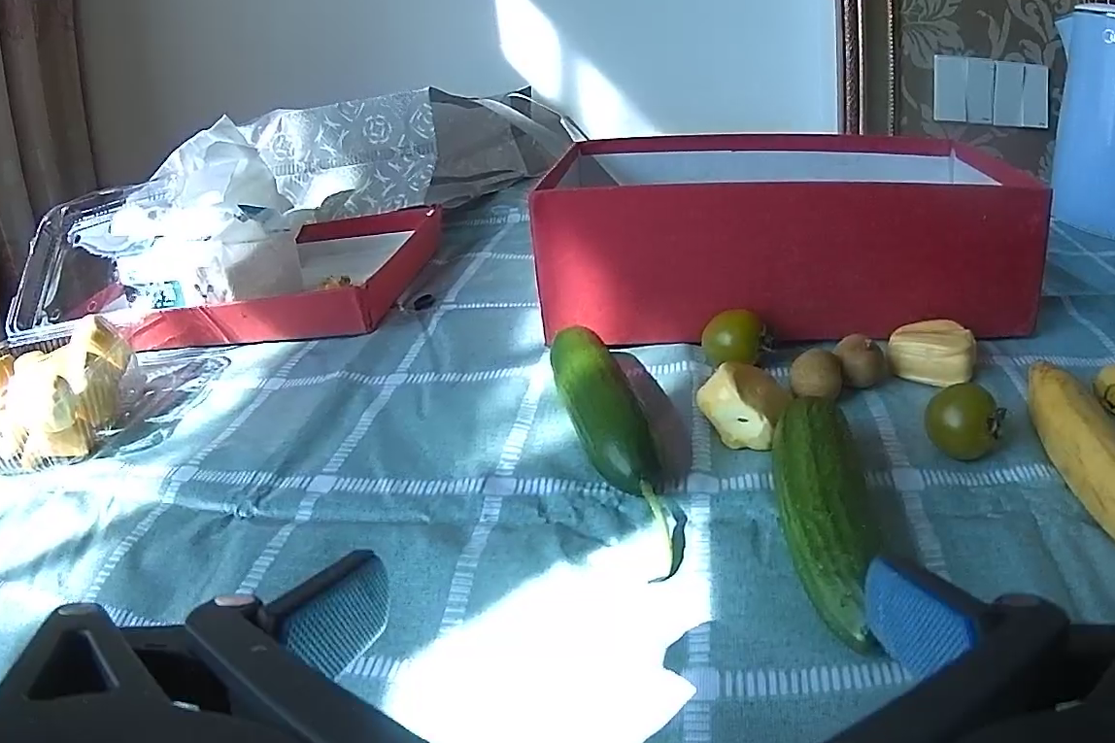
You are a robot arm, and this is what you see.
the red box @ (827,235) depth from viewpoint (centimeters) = 38.4
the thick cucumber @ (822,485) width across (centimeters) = 3.2
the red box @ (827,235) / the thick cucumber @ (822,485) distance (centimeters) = 17.9
